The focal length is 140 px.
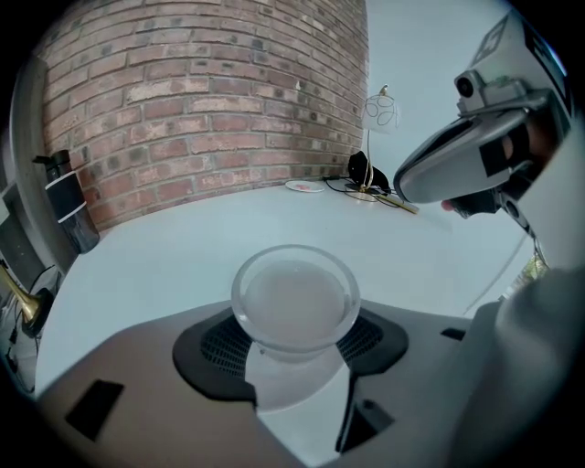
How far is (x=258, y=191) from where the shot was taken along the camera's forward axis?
467mm

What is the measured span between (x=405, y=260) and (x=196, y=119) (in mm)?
595

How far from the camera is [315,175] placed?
639 millimetres

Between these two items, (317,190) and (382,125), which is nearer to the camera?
(382,125)

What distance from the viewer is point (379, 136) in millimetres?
634

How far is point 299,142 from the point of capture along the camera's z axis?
0.499 m

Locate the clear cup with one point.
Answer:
[294, 302]

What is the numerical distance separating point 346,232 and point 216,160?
1.371 feet

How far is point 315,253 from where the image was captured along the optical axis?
0.074 m

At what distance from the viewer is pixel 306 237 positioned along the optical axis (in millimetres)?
254

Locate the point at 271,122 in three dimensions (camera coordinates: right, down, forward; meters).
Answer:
(-0.070, -0.379, 0.398)

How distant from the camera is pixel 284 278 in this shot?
0.221 ft

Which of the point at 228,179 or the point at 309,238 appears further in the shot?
the point at 228,179

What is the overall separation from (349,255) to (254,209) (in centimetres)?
24.7

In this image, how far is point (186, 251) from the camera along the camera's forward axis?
19.8 cm

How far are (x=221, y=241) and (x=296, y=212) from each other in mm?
186

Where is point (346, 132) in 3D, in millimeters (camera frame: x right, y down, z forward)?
(293, -539, 618)
